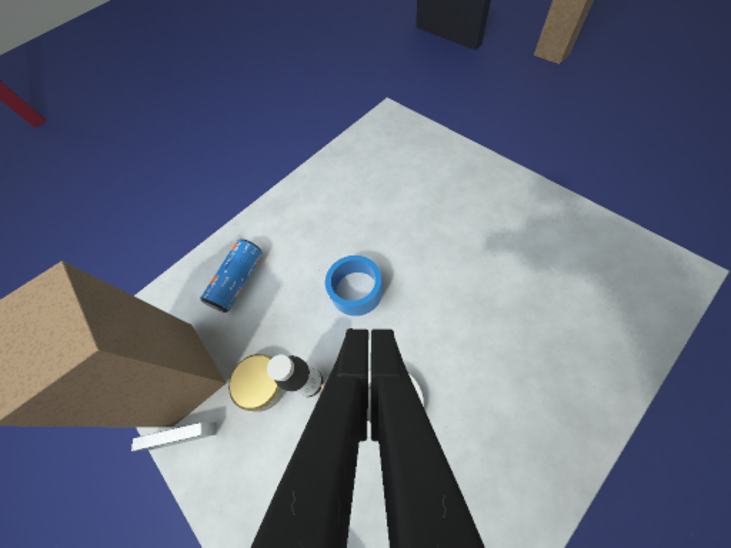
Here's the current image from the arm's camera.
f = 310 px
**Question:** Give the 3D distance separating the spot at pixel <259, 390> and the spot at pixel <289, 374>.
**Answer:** Around 12.8cm.

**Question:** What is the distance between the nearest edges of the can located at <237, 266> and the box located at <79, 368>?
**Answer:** Around 4.4cm.

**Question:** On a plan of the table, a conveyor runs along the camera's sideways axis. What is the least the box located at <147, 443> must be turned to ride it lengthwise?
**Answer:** Around 12°.

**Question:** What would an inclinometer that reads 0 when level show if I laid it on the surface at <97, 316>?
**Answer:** Around 90°.

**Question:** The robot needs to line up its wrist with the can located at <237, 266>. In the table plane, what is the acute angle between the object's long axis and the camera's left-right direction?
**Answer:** Around 69°.

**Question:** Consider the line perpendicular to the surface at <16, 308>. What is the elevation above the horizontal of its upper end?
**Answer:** Around 90°.

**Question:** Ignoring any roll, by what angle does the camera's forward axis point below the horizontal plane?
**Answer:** Around 63°.

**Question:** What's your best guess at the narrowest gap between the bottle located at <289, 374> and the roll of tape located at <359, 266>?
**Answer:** Around 10.4cm.

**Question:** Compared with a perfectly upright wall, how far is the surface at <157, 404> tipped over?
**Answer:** Around 0°.

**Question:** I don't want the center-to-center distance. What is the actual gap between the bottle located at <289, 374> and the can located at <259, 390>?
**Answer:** Around 1.3cm.

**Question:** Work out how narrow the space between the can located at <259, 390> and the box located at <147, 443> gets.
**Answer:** Around 4.7cm.

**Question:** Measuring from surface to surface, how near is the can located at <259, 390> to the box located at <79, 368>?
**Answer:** Around 2.1cm.

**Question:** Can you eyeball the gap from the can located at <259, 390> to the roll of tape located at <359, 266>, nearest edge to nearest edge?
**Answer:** Around 13.0cm.

